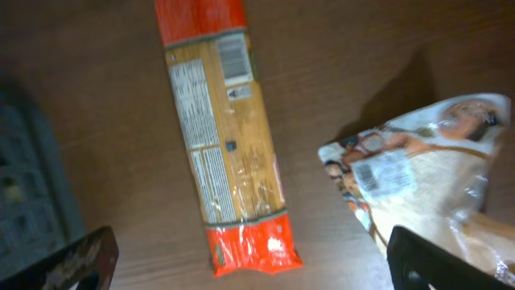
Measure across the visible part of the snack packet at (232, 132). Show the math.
Physical size ≈ 8.2 cm
Endpoints: (186, 143), (267, 124)
Size in pixels = √((267 − 186)² + (143 − 124)²) = 83 px
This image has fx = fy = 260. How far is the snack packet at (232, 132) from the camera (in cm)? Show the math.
Distance = focal length × physical size / size in pixels = 260 × 8.2 / 83 = 25.7 cm
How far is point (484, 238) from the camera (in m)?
0.220
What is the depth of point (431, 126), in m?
0.225
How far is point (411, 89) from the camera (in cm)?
25.9
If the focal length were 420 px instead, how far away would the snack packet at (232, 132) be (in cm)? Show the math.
Distance = focal length × physical size / size in pixels = 420 × 8.2 / 83 = 41.5 cm
